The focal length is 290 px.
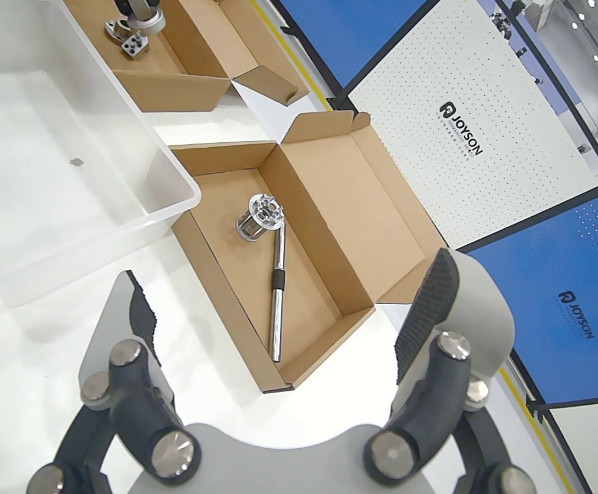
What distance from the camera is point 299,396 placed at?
1.256 ft

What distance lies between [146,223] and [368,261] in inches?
12.94

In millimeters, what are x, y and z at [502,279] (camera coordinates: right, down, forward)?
(1355, 228, 1933)

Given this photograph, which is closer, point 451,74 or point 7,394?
point 7,394

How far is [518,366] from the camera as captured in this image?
80.74 inches

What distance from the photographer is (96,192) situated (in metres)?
0.331

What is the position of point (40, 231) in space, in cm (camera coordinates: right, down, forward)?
(-26.1, -1.5, 28.3)

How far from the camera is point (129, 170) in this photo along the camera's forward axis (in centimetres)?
35.0

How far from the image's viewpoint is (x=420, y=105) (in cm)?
182.9

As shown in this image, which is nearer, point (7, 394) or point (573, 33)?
point (7, 394)

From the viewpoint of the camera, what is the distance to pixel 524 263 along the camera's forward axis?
72.04 inches

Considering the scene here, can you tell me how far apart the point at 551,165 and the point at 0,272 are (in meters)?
2.214

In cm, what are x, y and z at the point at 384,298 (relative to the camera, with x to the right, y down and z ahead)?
(13.1, 8.4, 46.2)

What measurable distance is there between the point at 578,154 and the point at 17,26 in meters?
2.206

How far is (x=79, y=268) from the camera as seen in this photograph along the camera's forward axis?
0.265 metres

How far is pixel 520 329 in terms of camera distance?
1951mm

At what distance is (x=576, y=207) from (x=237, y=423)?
211.3cm

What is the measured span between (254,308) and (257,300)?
0.046 ft

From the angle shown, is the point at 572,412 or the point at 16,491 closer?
the point at 16,491

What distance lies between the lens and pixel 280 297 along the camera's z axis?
41.0 cm

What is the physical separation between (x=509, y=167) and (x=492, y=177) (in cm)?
10.7

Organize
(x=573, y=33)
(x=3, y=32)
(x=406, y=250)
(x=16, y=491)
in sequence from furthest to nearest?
(x=573, y=33)
(x=406, y=250)
(x=3, y=32)
(x=16, y=491)

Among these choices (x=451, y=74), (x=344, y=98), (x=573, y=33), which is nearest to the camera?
(x=451, y=74)
